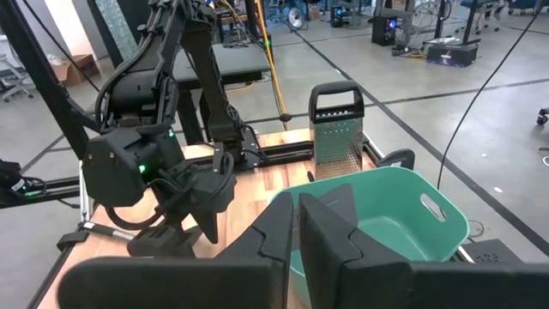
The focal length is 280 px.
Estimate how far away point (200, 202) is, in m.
0.365
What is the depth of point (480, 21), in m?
4.693
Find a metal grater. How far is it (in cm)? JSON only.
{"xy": [336, 129], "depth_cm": 60.2}
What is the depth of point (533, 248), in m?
1.407
